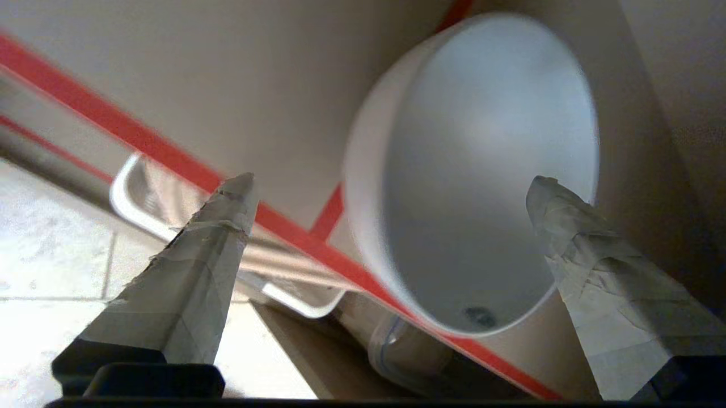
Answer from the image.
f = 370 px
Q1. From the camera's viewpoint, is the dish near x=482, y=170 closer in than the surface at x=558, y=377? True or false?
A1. True

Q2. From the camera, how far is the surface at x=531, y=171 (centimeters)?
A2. 17.4

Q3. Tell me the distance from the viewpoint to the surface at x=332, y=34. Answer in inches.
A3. 6.0

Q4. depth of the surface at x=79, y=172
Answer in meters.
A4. 0.459

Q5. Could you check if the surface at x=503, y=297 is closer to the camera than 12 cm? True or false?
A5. False

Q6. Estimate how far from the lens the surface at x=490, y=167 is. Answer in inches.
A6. 7.1

